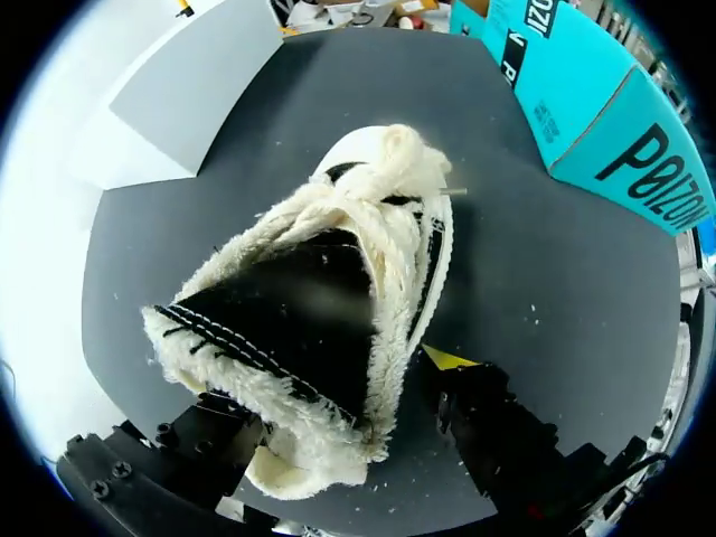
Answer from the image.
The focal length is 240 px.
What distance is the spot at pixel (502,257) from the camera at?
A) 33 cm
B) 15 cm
B
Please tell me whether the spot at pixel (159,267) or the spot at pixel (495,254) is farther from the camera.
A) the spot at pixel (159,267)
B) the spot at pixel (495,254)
A
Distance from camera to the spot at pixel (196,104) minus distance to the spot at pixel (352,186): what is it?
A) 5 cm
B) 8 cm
B
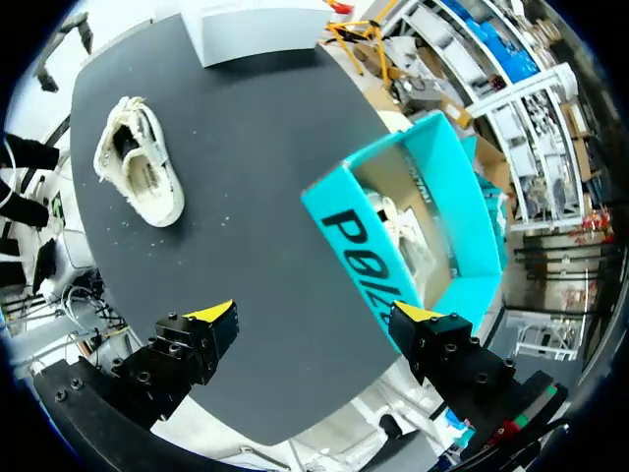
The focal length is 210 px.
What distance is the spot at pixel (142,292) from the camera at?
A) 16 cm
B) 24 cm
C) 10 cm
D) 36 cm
B
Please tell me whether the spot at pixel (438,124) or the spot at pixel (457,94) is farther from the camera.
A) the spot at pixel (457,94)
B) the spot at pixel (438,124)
A
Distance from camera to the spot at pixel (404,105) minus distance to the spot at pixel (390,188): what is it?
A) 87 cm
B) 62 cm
A
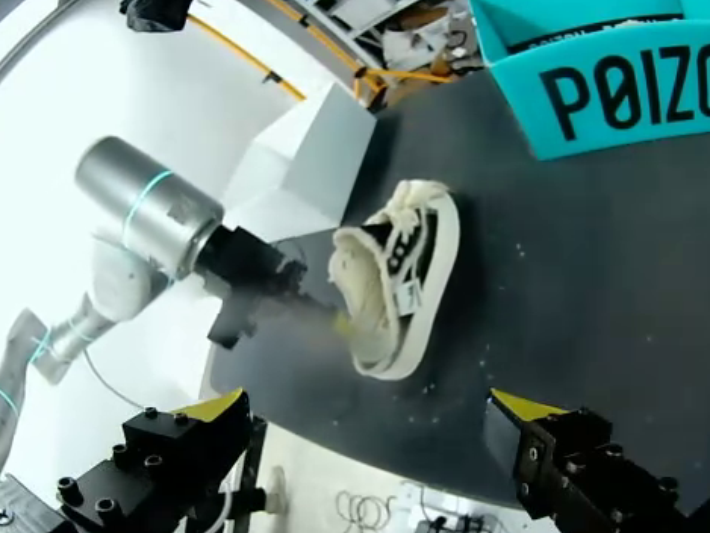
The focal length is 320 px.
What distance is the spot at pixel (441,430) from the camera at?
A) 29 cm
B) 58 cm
A
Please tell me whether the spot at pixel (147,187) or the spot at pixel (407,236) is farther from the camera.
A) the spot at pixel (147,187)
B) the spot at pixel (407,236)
B
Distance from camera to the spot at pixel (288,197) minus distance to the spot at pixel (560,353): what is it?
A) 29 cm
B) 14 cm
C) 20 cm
A
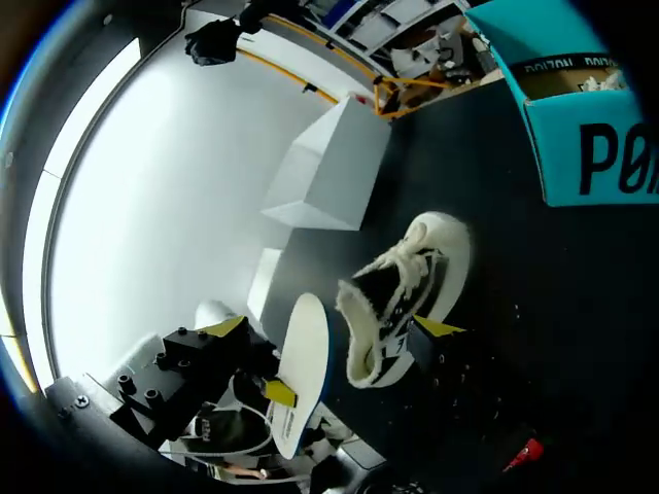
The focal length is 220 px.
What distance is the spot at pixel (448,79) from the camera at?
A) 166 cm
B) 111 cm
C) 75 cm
B
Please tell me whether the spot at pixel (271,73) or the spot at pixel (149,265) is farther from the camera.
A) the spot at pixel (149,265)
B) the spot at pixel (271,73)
B
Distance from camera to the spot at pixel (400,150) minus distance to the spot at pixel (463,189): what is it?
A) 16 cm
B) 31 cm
A
